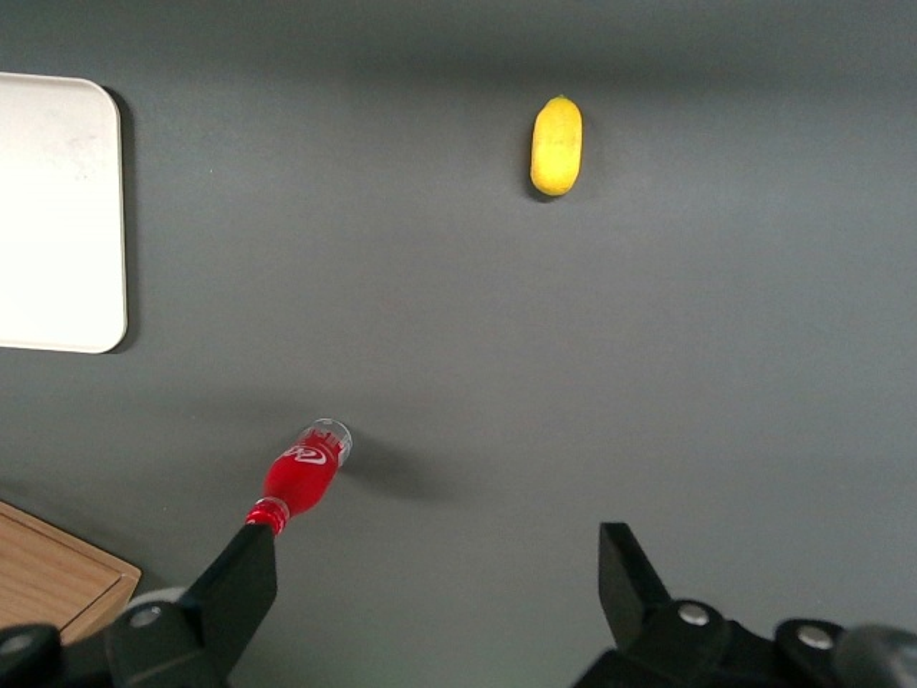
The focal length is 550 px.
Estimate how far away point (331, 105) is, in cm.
54.0
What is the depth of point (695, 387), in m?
0.589
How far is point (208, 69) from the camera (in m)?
0.533
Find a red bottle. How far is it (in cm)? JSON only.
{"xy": [301, 473], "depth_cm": 47.4}
